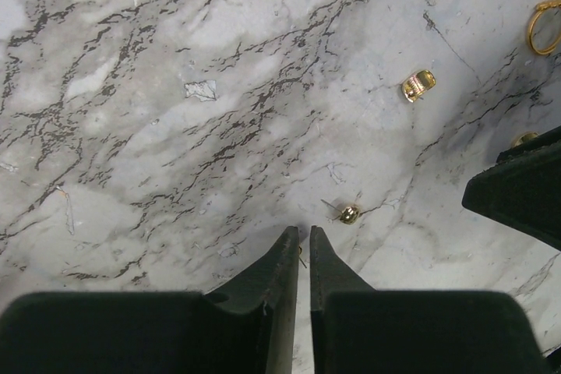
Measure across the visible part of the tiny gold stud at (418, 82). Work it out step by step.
Real size: about 1.4 cm
Edge pixels: (404, 94), (432, 73)
Size in pixels = sqrt((432 - 404)^2 + (94 - 73)^2) = 35 px
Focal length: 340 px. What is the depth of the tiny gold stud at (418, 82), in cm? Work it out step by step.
Distance = focal length * real size / size in pixels = 340 * 1.4 / 35 = 13.6 cm
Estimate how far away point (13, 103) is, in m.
0.11
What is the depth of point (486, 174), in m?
0.13
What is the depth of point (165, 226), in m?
0.14
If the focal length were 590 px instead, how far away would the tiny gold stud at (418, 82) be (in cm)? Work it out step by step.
Distance = focal length * real size / size in pixels = 590 * 1.4 / 35 = 23.6 cm
